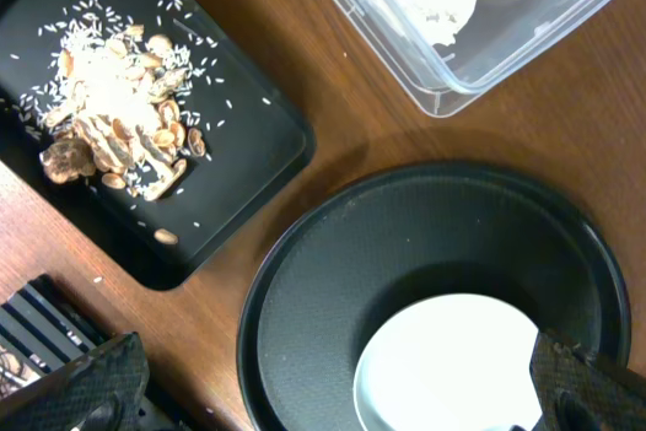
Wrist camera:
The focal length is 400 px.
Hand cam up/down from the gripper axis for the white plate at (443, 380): down
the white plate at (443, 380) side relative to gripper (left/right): right
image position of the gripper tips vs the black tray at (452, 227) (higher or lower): lower
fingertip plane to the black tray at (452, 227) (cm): 24
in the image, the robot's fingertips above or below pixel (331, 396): above
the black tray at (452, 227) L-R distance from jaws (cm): 10 to the right
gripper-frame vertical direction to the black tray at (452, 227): down
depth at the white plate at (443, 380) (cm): 38
